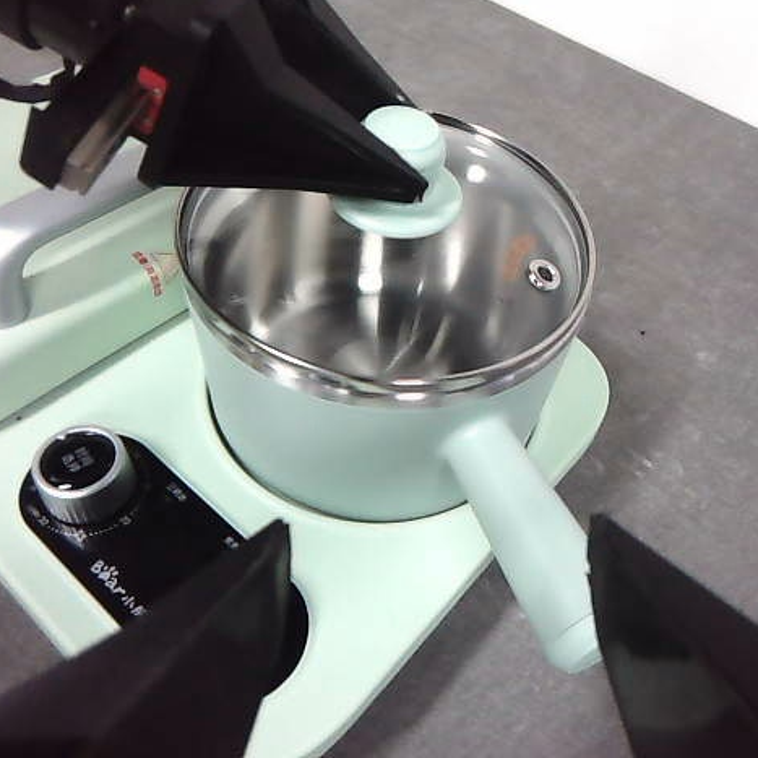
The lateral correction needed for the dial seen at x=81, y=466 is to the left.
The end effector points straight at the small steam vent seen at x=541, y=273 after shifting 3.7 centimetres right and 0.7 centimetres up.
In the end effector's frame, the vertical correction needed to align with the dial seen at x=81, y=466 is 6.3 centimetres down.
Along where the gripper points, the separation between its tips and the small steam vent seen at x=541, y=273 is 15.9 centimetres.
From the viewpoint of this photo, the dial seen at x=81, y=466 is 27.5 centimetres away.
